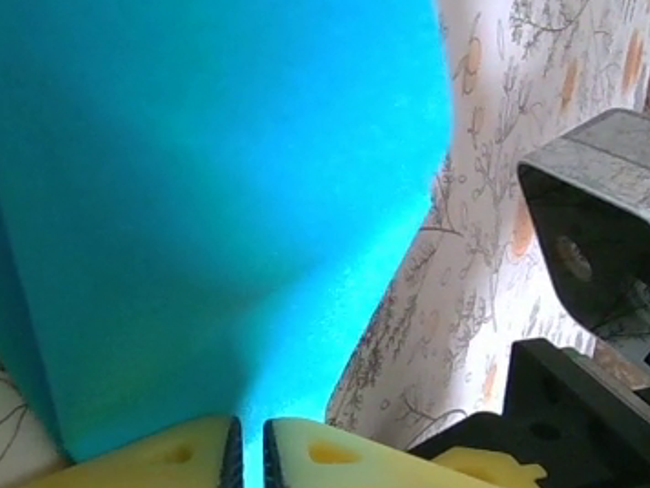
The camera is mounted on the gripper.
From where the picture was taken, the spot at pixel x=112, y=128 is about six centimetres away.
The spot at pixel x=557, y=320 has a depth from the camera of thirty-nine centimetres.
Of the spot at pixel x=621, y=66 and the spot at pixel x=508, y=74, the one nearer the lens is the spot at pixel x=508, y=74.
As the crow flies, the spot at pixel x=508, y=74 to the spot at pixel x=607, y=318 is nine centimetres.
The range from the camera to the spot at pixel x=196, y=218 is seven centimetres.
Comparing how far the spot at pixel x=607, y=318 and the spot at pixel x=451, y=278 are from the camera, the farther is the spot at pixel x=451, y=278.
